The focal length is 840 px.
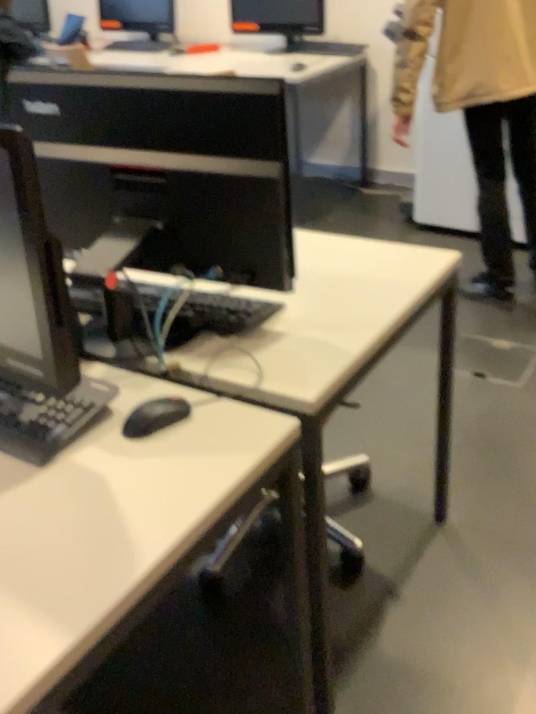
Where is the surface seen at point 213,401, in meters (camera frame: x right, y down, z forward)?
(-0.09, 0.07, 1.35)

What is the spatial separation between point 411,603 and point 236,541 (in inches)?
16.7

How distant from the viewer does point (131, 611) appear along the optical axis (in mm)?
1027

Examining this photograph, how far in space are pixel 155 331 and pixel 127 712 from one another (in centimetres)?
78

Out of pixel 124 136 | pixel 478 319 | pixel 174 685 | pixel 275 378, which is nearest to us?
pixel 275 378

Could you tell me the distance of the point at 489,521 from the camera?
215 centimetres

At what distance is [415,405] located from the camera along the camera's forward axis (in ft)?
8.67

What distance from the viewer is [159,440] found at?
1261 mm

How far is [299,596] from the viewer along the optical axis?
1.47 meters

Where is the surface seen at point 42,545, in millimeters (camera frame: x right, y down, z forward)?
(-282, 235, 1069)

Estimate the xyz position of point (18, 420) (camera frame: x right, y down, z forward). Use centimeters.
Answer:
(-38, 10, 130)

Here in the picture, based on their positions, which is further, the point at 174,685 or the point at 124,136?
the point at 174,685

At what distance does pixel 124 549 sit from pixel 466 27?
2264 millimetres

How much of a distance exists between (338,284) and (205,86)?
504 mm

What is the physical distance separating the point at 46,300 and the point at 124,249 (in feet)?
1.30

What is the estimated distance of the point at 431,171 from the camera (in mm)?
3831

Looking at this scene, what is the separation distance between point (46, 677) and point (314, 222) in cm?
356

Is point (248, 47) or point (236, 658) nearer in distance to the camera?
point (236, 658)

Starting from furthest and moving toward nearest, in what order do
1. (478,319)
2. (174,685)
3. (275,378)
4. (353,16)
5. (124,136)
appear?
(353,16)
(478,319)
(174,685)
(124,136)
(275,378)

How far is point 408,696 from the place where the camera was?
1.72 meters

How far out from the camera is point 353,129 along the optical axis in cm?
469

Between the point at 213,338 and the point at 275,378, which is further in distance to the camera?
the point at 213,338

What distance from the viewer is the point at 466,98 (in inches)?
109
